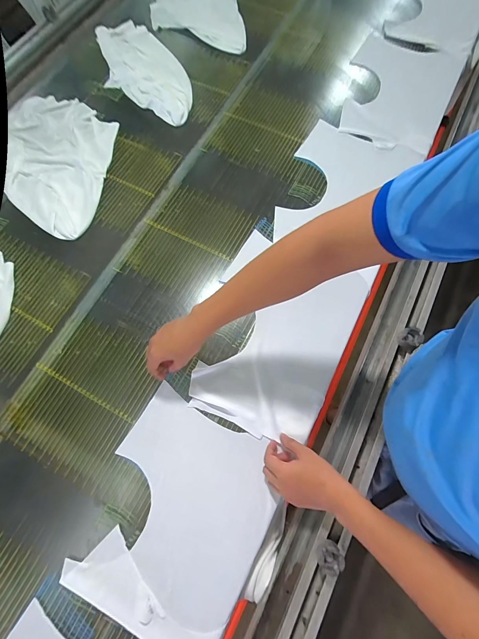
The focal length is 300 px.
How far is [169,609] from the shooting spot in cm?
47.5

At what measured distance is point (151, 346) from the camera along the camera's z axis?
19.83 inches

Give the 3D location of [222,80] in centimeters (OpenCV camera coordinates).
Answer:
(-5.0, -69.4, 85.7)

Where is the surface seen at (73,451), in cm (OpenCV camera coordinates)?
(-31.8, 25.4, 56.6)

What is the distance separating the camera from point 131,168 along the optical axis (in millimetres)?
768

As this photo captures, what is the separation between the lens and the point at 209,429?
569mm

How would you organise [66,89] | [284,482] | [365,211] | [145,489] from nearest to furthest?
[365,211]
[284,482]
[145,489]
[66,89]

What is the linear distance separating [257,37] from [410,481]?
119.5 centimetres

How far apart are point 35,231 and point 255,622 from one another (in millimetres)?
902

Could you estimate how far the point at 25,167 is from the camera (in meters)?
0.758

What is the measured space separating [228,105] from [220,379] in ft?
2.448

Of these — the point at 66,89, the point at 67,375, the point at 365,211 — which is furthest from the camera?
the point at 66,89

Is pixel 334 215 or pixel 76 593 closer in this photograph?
pixel 334 215

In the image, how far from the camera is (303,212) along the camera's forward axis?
0.707m

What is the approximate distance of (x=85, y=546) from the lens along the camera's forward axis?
1.671 feet

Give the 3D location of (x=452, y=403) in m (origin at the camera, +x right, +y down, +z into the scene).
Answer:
(0.212, 0.084, 0.294)

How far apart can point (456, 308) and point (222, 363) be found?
0.814m

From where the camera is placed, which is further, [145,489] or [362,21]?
[362,21]

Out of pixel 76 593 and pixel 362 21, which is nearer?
pixel 76 593

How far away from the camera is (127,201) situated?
736 mm

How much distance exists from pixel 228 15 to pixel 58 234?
87.9cm

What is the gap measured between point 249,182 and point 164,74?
433 millimetres

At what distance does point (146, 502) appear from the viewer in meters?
0.531
